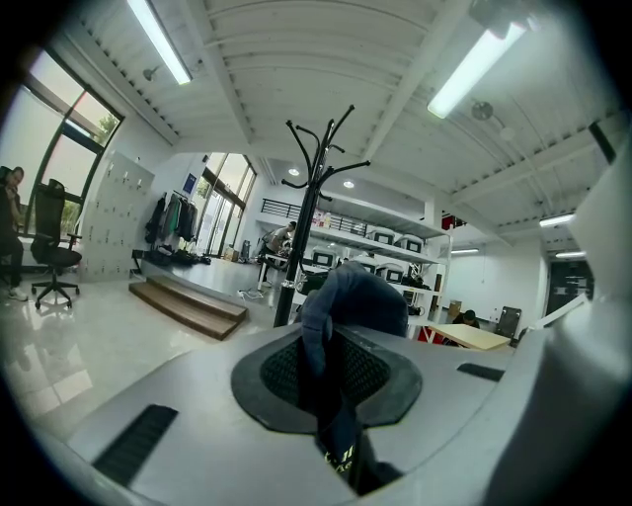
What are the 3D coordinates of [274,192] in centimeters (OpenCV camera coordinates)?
(-199.0, -267.3, 622.9)

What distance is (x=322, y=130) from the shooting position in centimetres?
169.2

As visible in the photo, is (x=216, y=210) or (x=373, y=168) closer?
(x=373, y=168)

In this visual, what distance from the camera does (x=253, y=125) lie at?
170.0 centimetres

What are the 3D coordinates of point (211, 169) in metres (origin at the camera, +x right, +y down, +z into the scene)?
(-3.002, -2.326, 3.344)

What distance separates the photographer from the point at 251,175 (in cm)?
553.2

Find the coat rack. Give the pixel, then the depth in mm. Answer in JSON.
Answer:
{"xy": [305, 225], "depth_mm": 501}

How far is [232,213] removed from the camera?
496.7 centimetres

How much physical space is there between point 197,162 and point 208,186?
99.3cm

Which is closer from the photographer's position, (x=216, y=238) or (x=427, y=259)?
(x=427, y=259)

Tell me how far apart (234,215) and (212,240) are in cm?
134.5

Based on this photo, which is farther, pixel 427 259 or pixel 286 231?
pixel 286 231

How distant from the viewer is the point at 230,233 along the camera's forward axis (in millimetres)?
5209

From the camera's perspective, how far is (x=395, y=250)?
1.569 m

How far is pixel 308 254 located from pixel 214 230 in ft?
13.690

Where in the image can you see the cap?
[353,296]

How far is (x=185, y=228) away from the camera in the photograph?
8.226ft

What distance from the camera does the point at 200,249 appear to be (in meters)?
3.874

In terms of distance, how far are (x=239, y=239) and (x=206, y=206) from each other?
2061mm
